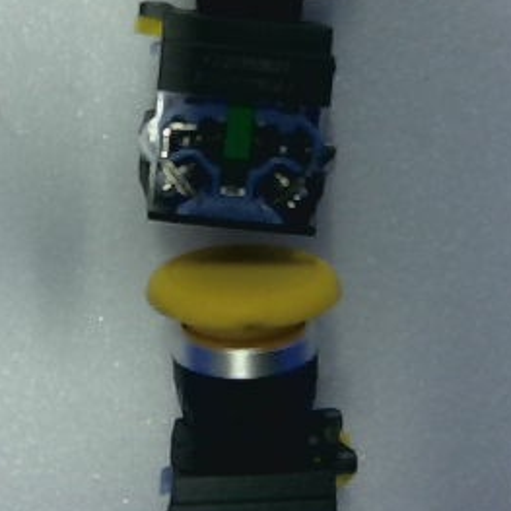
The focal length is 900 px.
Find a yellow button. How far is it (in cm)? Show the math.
Location: (247, 290)
Edges: (148, 293), (339, 293)
Apparent size = 339 - 148 = 191 px
True size ≈ 3.8 cm
Distance = focal length × true size / apparent size = 900 × 3.8 / 191 = 17.9 cm
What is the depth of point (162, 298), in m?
0.181
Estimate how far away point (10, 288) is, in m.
0.202
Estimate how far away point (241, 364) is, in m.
0.173
